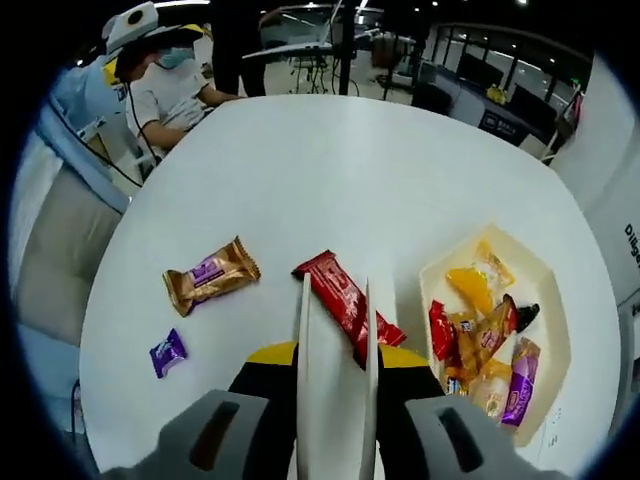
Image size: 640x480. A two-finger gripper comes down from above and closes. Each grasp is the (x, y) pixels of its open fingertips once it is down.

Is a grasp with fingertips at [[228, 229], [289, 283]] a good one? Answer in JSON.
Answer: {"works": false, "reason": "slips"}

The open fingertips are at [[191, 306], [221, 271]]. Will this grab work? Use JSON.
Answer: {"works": false, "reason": "too_narrow"}

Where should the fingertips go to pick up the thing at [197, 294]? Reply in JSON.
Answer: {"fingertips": [[200, 254], [224, 323]]}

